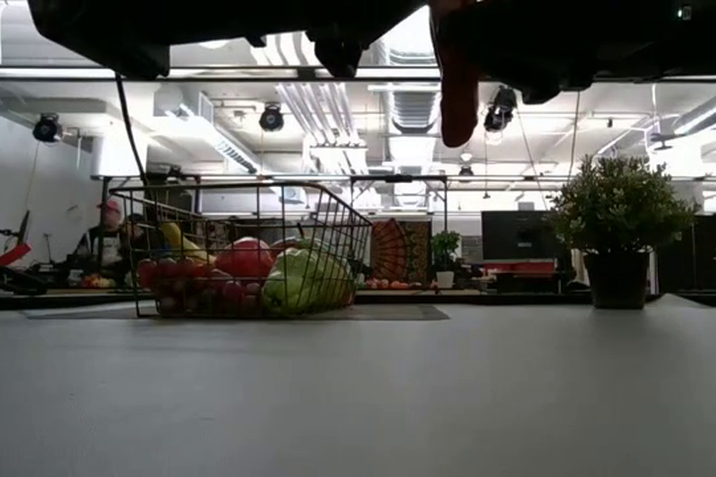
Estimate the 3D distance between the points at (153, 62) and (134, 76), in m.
0.062
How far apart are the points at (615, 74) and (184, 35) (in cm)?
28.2
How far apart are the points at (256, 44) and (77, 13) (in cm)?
11.1
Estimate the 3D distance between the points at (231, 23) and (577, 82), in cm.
23.2
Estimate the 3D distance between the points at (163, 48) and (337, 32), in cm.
12.0
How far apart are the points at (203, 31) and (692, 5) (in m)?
0.298
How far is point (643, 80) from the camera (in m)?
0.292
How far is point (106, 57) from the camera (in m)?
0.306
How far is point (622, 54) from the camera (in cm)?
25.9
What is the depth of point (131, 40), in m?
0.269
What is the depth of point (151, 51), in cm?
28.4
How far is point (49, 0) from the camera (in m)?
0.272
